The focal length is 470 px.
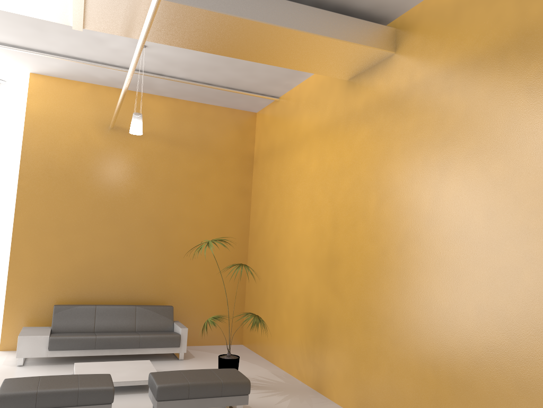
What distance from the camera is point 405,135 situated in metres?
4.99

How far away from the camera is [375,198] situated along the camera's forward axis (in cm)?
539

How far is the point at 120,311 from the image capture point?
25.4 ft

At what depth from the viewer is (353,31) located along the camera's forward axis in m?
5.08

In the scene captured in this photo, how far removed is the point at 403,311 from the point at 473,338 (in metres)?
0.92

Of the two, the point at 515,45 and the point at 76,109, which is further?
the point at 76,109

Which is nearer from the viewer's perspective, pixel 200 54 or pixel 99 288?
pixel 200 54

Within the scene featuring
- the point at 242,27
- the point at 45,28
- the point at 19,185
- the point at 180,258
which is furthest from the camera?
the point at 180,258

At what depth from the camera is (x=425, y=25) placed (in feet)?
15.9

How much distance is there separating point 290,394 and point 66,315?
3.79 meters

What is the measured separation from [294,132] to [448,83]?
11.2 ft

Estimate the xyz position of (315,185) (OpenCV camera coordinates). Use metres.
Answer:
(0.64, -0.27, 6.76)

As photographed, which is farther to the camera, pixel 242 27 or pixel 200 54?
pixel 200 54

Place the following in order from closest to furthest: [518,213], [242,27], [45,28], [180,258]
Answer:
[518,213] < [242,27] < [45,28] < [180,258]

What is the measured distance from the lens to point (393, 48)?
5.27m

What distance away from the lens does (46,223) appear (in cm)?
774

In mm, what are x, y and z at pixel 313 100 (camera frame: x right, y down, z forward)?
(634, -1558, 7069)

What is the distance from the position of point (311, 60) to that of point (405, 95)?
1.22 meters

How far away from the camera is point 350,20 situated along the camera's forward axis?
5.07 meters

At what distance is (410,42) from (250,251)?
5.08 m

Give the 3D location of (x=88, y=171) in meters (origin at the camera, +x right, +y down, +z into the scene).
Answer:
(-3.13, -0.56, 8.04)

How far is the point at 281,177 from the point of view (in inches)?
312

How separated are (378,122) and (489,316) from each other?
2538 mm
